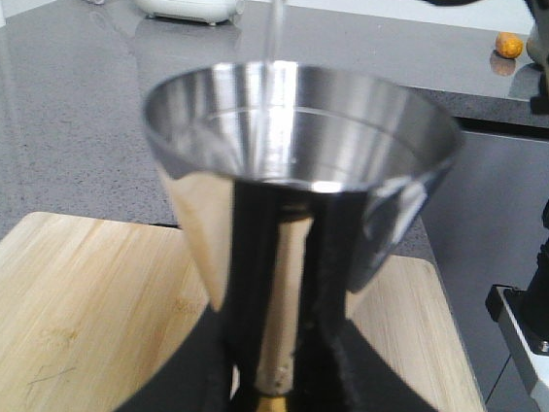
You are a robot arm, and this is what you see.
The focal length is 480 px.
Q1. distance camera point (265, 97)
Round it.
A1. Roughly 0.12 m from the viewpoint.

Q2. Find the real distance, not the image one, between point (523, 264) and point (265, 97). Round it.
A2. About 0.93 m apart.

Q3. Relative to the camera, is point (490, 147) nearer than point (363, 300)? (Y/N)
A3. N

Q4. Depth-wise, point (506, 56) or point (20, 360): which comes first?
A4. That's point (20, 360).

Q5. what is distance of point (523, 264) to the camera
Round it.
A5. It's about 0.91 m away.

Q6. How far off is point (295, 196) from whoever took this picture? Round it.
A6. The camera is 0.06 m from point (295, 196).

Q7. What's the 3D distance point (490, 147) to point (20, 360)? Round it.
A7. About 0.76 m, straight-line.

